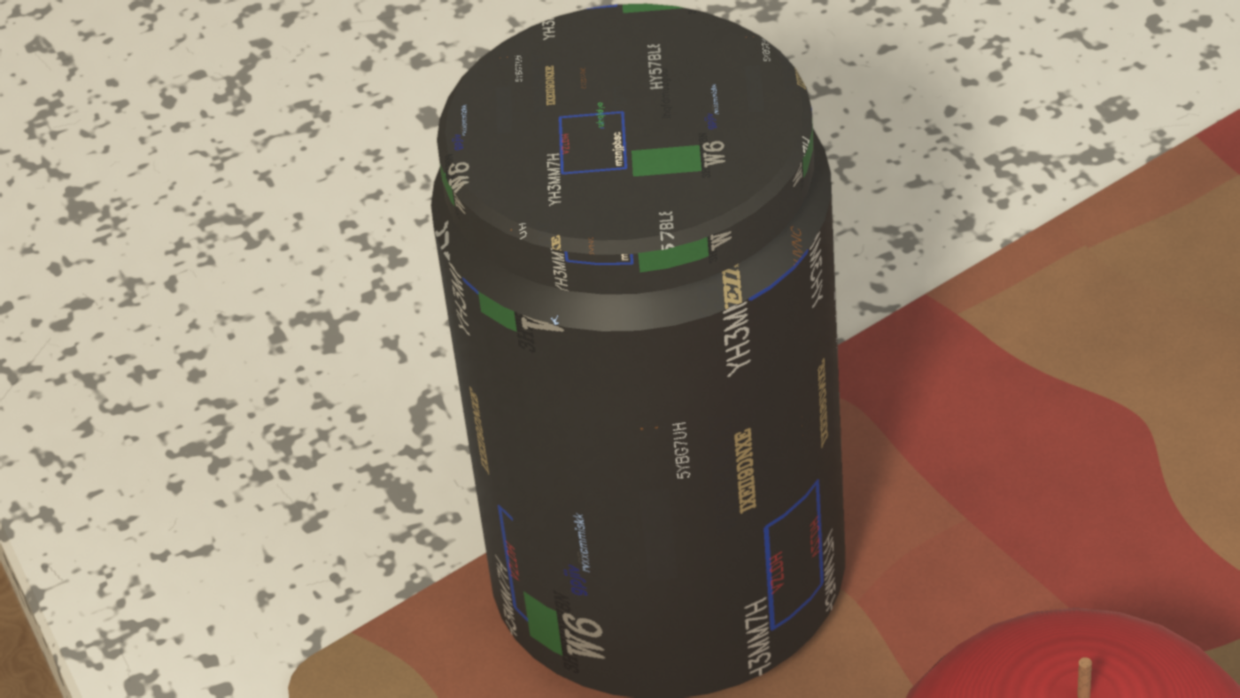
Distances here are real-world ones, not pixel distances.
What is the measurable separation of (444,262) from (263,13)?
0.915 ft

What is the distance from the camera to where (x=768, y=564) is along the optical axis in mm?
691

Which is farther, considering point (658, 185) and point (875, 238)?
point (875, 238)

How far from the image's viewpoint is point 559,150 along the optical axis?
63.7cm

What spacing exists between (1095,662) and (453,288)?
0.152 meters

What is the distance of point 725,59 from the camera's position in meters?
0.653

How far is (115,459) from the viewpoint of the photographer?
2.586 feet

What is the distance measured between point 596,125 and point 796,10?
26.1cm

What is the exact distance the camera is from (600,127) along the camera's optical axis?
0.641 m

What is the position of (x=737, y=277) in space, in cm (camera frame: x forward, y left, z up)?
(63.1, -2.4, 1.4)

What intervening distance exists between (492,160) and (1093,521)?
195 mm

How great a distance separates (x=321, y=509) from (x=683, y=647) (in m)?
0.116

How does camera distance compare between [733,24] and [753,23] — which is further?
[753,23]

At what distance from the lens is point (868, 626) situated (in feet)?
2.395

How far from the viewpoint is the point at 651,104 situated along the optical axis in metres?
0.645

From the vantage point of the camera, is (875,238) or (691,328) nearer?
(691,328)

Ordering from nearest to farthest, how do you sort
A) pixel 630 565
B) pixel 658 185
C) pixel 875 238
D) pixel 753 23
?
pixel 658 185, pixel 630 565, pixel 875 238, pixel 753 23

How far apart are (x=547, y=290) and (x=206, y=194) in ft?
0.811

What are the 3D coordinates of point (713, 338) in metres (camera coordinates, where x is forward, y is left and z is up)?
(0.634, -0.019, 0.002)

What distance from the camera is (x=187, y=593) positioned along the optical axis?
0.755 meters

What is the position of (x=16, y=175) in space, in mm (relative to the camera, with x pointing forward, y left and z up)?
(867, 167, 48)

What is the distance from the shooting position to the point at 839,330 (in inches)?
31.52

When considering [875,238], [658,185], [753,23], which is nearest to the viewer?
[658,185]
